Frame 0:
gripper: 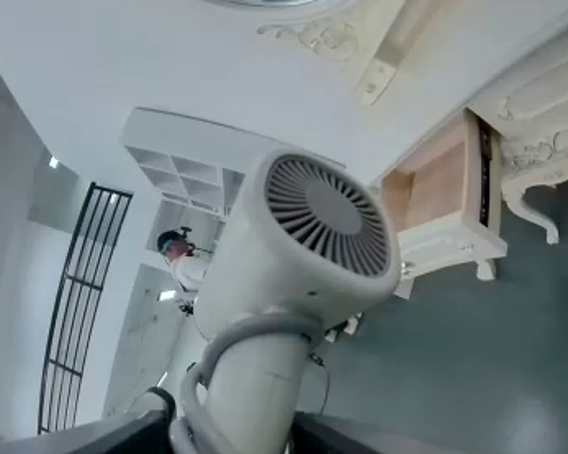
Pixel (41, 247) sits 294.4 cm from the camera.
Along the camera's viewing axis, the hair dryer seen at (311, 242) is 9.1 cm out.
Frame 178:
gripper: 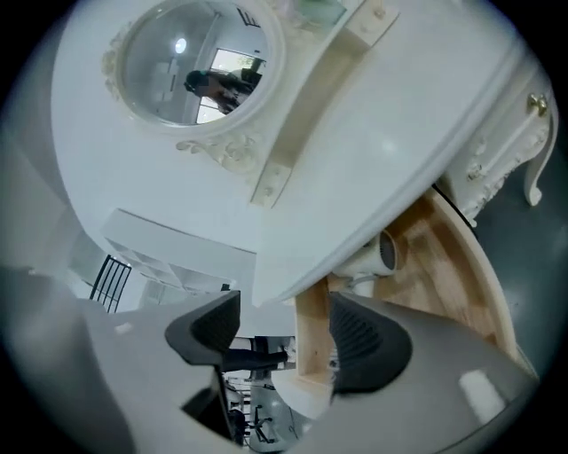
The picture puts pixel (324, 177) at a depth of 20.3 cm.
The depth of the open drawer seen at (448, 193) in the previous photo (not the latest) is 52.5 cm.
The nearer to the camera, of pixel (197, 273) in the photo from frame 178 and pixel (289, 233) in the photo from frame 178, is pixel (289, 233) in the photo from frame 178.
